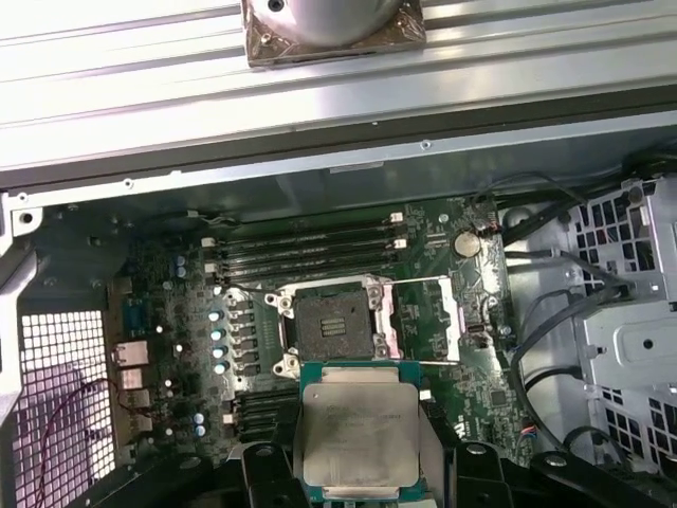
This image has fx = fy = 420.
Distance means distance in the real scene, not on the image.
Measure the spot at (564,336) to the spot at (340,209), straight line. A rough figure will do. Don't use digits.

twenty-one centimetres

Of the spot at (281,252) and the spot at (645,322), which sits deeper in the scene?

the spot at (281,252)

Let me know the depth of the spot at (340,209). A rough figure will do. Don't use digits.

thirty-four centimetres

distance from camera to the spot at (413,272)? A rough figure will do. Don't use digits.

thirty-three centimetres

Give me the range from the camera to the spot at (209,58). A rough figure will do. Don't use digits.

thirty-eight centimetres

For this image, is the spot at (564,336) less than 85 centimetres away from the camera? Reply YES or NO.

YES

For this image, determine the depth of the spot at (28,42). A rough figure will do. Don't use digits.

thirty-eight centimetres

